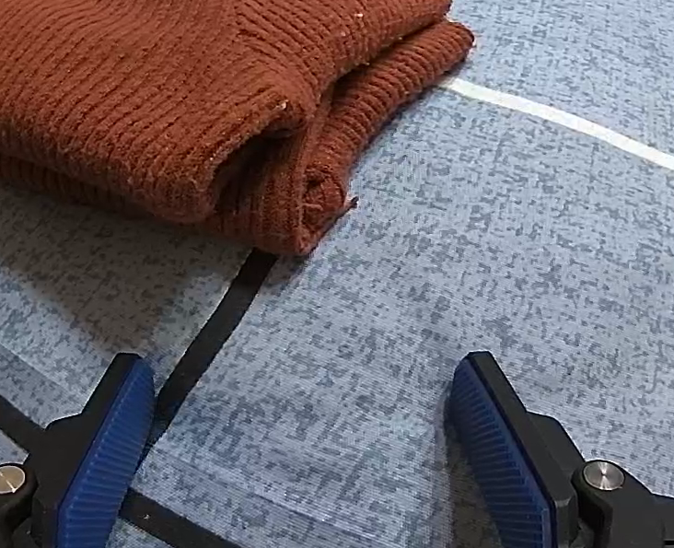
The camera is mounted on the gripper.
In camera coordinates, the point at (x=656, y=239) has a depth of 14.6 centimetres.
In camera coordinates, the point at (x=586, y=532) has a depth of 7.2 centimetres.
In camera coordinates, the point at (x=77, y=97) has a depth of 11.7 centimetres.
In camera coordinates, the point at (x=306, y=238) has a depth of 13.6 centimetres.
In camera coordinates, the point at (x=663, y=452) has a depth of 11.3 centimetres.
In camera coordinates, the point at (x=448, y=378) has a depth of 12.4 centimetres.
